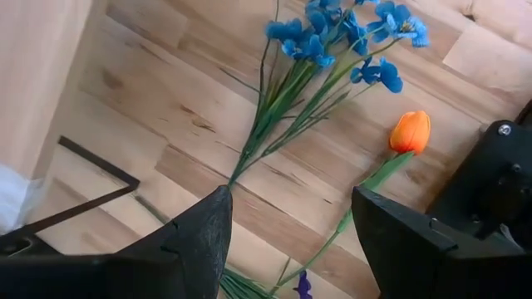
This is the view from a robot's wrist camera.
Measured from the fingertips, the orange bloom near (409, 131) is 187 mm away.
